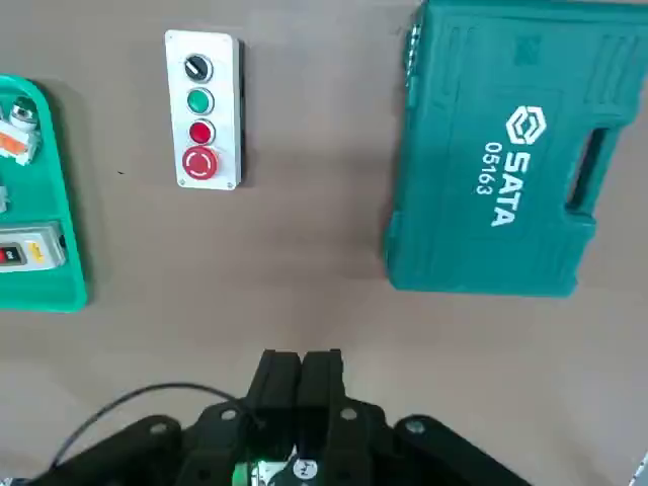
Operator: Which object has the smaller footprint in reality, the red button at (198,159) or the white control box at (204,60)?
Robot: The red button
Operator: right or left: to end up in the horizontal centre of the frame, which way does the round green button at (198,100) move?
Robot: Right
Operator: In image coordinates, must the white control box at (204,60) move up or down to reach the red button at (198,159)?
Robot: Down
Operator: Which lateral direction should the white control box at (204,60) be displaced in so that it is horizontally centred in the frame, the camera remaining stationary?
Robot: Right
